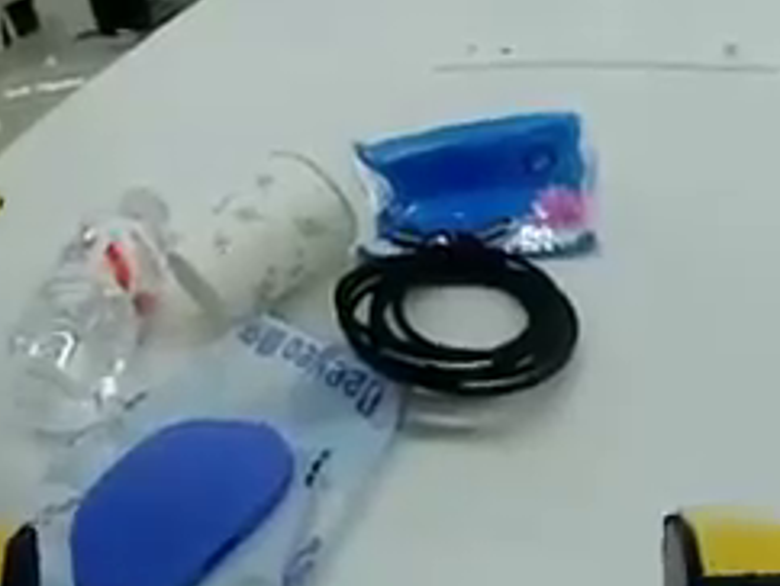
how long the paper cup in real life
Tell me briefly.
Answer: Estimated 93 millimeters.
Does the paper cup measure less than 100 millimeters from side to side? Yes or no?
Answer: Yes
